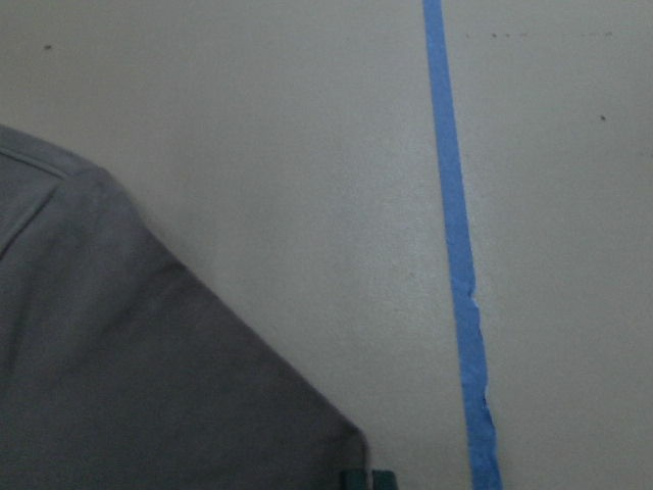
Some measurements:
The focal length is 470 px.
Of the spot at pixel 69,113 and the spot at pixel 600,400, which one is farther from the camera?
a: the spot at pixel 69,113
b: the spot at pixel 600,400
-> a: the spot at pixel 69,113
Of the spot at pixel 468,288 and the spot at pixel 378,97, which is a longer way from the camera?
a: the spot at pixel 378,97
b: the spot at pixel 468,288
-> a: the spot at pixel 378,97
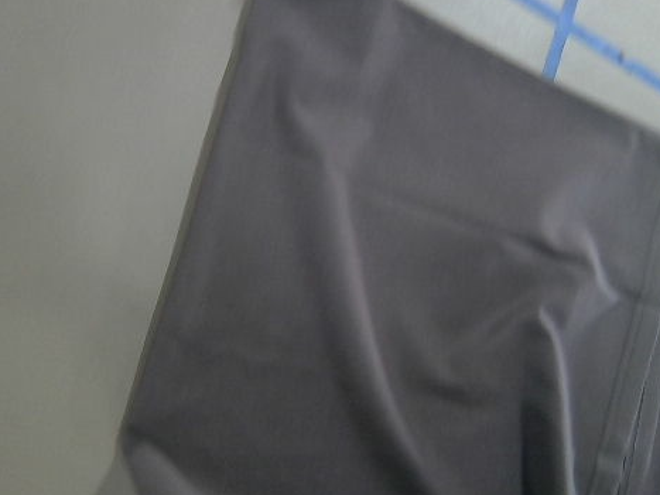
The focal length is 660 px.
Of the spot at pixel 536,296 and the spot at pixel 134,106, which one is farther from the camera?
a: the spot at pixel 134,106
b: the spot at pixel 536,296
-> b: the spot at pixel 536,296
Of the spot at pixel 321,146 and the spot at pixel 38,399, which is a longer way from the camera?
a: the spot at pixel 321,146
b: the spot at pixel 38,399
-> a: the spot at pixel 321,146
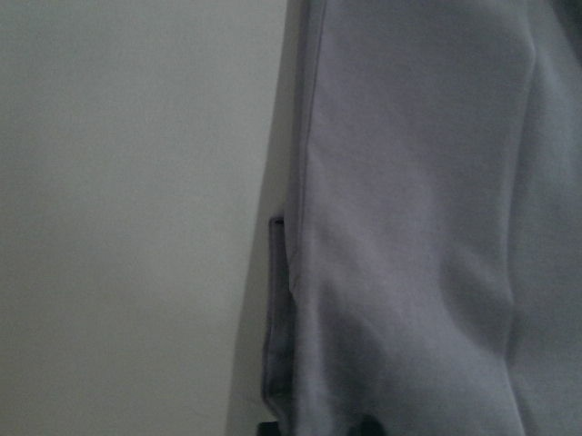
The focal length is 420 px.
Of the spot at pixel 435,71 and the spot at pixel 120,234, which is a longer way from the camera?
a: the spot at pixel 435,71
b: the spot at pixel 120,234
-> a: the spot at pixel 435,71
